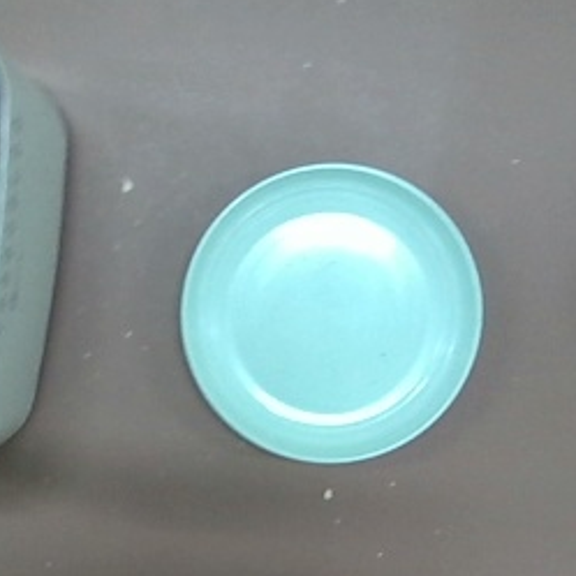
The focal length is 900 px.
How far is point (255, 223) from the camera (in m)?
0.595
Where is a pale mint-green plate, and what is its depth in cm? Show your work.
Location: (331, 304)
Opposite edges: (181, 313), (482, 313)
Apparent size = 482 - 181 = 301 px
Physical size ≈ 20.0 cm
Depth = focal length × physical size / apparent size = 900 × 20.0 / 301 = 59.8 cm
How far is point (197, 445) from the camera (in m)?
0.624
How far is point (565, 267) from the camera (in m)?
0.619
